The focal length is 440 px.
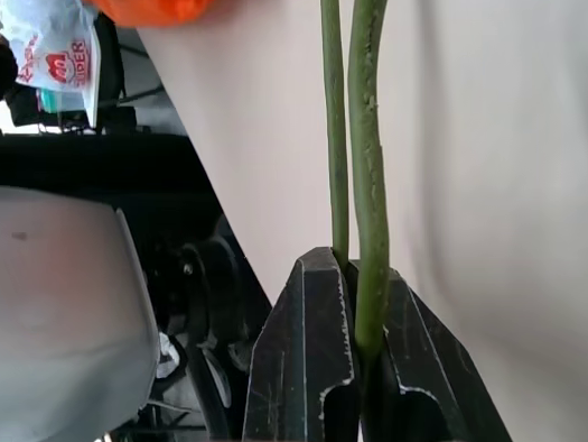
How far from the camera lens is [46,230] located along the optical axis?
0.294m

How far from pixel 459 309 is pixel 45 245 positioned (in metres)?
0.266

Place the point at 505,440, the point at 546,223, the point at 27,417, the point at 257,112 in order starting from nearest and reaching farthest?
1. the point at 505,440
2. the point at 546,223
3. the point at 257,112
4. the point at 27,417

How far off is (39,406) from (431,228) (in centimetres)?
24.0

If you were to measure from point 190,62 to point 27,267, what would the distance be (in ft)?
0.536

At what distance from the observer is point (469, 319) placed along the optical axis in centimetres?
11.6

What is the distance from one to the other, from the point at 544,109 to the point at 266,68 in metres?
0.109

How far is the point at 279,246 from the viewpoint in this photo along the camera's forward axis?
17.7 cm

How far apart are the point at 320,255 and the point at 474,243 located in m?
0.054

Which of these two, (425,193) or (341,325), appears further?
(425,193)

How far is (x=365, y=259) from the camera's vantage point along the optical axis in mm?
65

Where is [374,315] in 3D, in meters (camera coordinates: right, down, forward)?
(0.012, 0.014, 0.065)

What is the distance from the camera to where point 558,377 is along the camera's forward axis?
100 millimetres

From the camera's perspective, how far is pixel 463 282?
0.385ft

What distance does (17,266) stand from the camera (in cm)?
27.3

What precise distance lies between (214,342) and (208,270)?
0.189 feet

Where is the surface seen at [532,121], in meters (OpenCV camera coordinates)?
(0.055, -0.023, 0.101)

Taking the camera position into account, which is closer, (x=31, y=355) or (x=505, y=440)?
(x=505, y=440)

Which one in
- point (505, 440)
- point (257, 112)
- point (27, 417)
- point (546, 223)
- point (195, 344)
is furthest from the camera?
point (195, 344)

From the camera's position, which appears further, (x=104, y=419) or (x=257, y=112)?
(x=104, y=419)

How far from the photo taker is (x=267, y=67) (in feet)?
0.575

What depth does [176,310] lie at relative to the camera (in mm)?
324

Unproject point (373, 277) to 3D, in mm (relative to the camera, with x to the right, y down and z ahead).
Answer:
(12, 8, 65)
